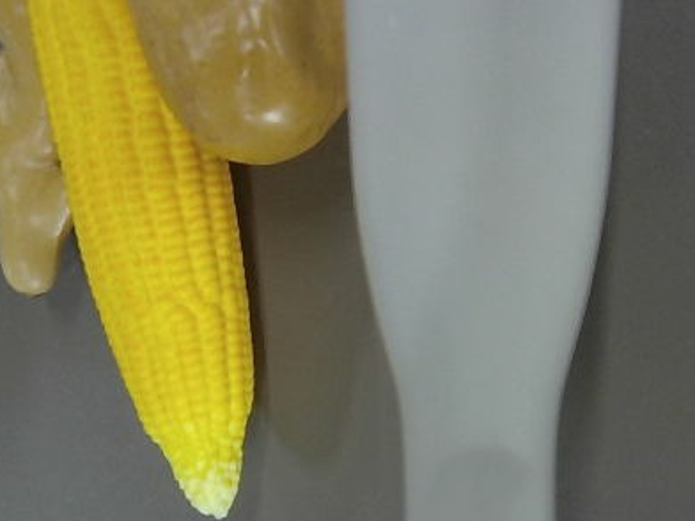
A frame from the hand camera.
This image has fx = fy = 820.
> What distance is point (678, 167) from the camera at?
Around 8.0 in
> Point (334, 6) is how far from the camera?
Around 8.6 in
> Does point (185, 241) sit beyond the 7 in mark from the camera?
Yes
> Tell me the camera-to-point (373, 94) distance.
Around 5.7 in
